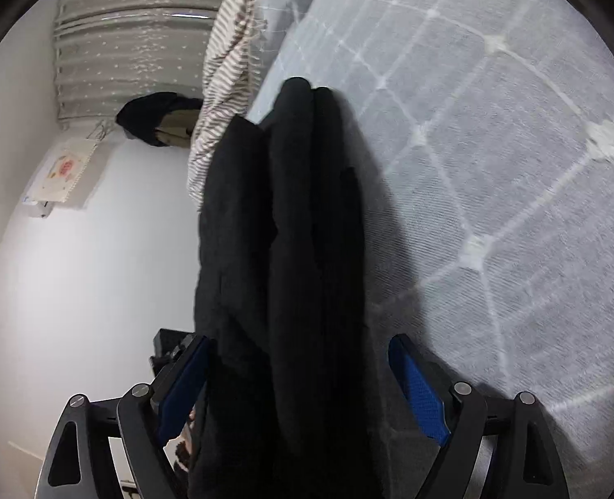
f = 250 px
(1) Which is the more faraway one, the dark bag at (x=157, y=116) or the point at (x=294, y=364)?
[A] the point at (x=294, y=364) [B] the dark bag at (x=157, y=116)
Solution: B
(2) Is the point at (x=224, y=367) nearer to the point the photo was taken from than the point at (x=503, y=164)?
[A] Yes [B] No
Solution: B
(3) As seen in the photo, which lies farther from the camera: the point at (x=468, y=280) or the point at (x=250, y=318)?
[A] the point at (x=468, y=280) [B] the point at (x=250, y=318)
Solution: B
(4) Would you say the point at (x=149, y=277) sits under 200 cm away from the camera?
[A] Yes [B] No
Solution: A
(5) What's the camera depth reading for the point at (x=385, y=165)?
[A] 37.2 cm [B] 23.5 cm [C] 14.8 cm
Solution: C
